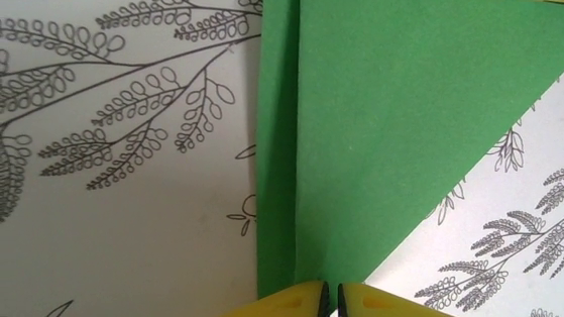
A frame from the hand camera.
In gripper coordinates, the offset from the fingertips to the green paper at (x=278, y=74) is 12 millimeters left, 51 millimeters up and 15 millimeters forward.
